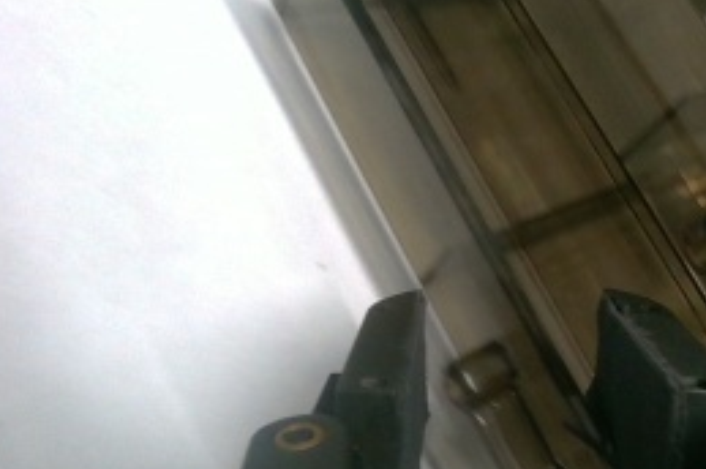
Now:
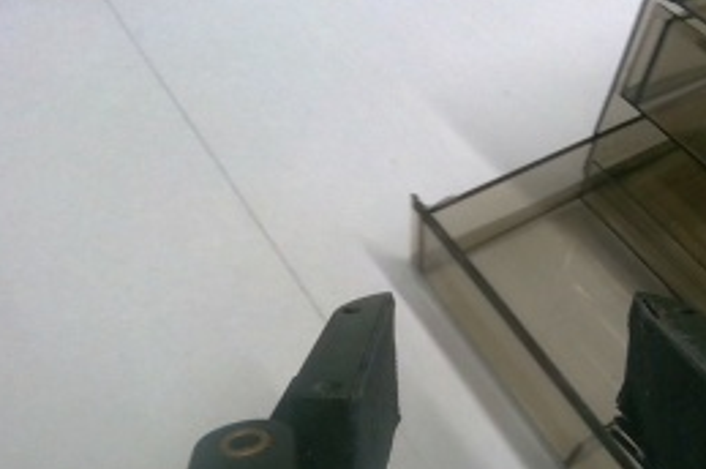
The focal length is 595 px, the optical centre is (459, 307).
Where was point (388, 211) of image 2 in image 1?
out of view
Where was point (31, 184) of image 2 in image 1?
out of view
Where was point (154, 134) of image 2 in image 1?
out of view
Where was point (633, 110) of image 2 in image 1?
out of view
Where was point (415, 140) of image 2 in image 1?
out of view
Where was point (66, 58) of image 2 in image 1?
out of view
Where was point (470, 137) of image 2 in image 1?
out of view
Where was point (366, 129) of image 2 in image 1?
out of view
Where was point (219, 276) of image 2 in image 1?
out of view
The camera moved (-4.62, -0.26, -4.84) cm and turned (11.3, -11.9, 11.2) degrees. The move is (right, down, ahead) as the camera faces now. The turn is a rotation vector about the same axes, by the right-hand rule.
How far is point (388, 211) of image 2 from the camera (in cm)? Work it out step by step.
Match in image 1: out of view, so can't triangulate
Depth by eye ~ 20.1 cm
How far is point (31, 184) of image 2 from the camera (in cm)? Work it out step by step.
Match in image 1: out of view, so can't triangulate
Depth by eye ~ 19.2 cm
